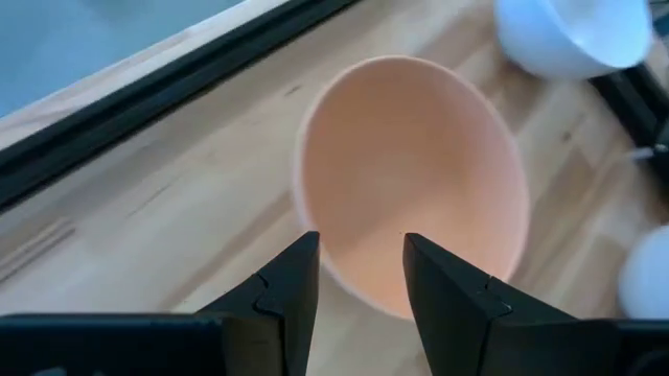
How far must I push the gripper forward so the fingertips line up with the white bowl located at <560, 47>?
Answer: approximately 0.207 m
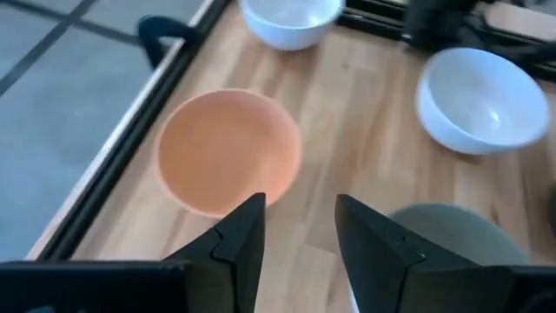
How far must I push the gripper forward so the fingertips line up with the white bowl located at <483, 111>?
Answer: approximately 0.310 m
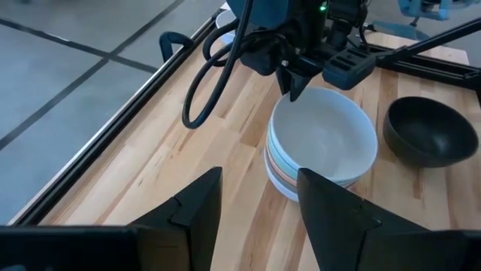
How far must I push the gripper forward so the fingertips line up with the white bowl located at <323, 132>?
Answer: approximately 0.269 m
